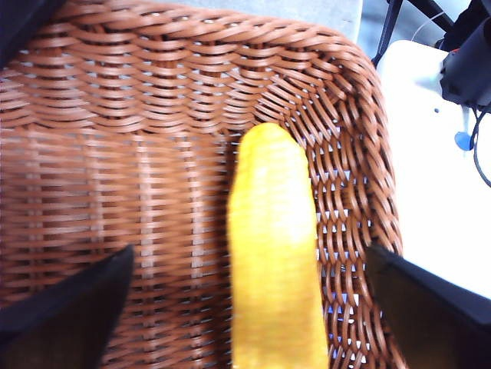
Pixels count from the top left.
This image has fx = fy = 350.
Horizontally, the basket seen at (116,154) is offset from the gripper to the left.
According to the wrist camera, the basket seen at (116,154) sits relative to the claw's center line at 0.7 in up.
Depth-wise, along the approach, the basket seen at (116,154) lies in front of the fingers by 3.2 in.
